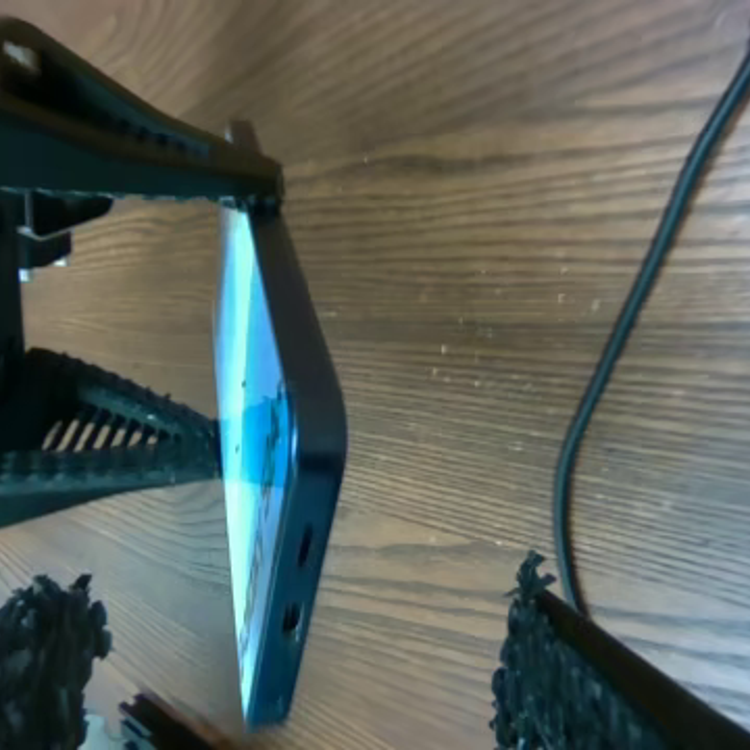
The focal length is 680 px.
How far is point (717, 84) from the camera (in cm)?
19.3
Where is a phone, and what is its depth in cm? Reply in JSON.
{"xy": [278, 388], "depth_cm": 10.0}
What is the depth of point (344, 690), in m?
0.352
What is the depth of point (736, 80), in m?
0.187
